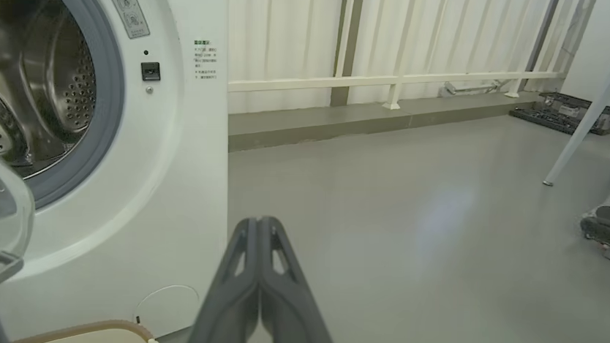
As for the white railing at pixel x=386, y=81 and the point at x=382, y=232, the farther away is the white railing at pixel x=386, y=81.
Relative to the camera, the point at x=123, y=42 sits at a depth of 383 millimeters.
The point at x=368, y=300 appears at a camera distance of 751 millimeters.
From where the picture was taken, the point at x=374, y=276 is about 821 millimeters away.
